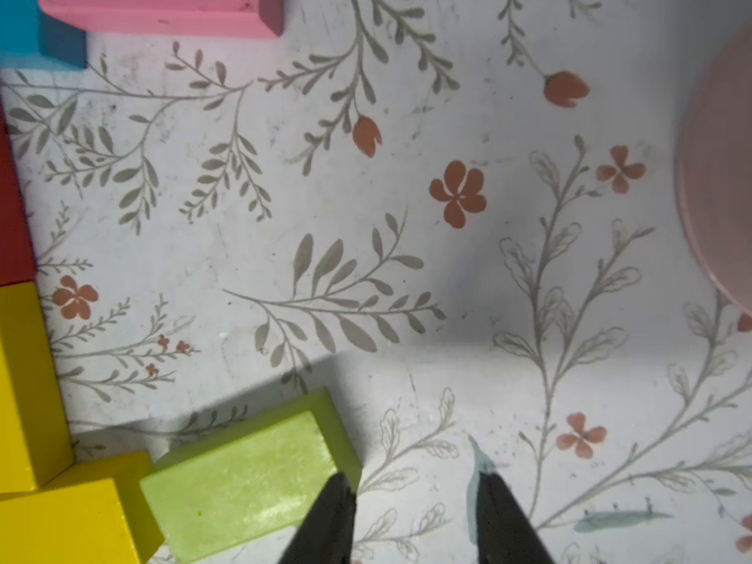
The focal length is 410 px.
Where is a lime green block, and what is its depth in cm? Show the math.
Position in the image: (238, 485)
Edge pixels: (156, 520), (348, 439)
Span in the image = √((348 - 156)² + (520 - 439)²) = 208 px
Real span ≈ 6.3 cm
Depth = focal length · real span / span in the image = 410 · 6.3 / 208 = 12.4 cm
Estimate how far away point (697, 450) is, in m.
0.13
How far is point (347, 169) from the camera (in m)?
0.13
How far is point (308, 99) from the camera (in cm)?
12.4
